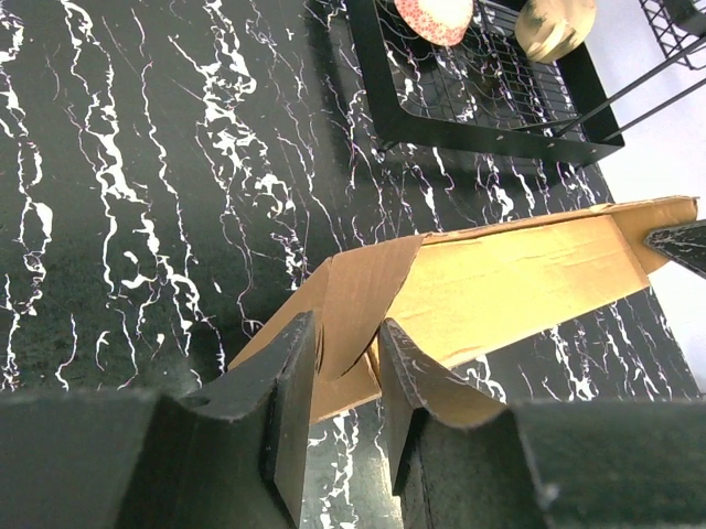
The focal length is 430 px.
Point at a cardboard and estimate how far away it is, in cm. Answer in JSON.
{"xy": [474, 291], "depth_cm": 22.1}
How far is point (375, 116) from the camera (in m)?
0.463
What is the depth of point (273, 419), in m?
0.068
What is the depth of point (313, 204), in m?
0.426
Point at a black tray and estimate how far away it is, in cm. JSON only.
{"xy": [469, 96], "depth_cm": 60.1}
